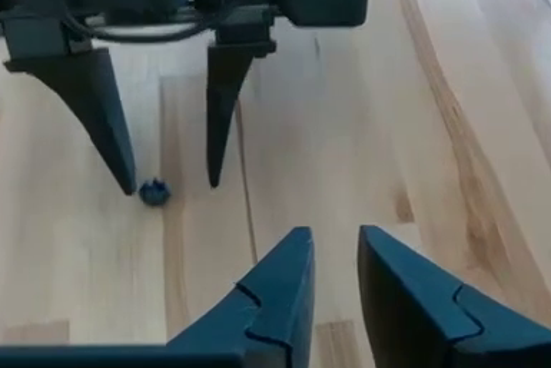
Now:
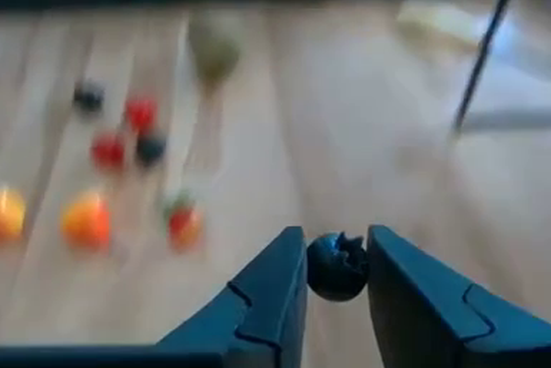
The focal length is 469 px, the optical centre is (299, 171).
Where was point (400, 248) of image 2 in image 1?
on the gripper
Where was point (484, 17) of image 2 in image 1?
out of view
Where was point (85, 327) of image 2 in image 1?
[14, 77]
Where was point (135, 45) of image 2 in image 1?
out of view
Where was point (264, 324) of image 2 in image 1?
on the gripper
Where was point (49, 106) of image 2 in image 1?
out of view
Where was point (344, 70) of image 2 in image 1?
out of view
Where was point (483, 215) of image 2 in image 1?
out of view
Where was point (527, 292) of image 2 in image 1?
[445, 56]
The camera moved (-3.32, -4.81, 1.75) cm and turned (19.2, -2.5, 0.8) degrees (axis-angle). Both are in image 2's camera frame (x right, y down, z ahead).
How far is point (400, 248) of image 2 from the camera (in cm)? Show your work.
In image 1: it moves with the camera, so can't triangulate
Depth ≈ 9.3 cm
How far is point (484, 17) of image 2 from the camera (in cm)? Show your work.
In image 1: out of view, so can't triangulate
Depth ≈ 54.2 cm
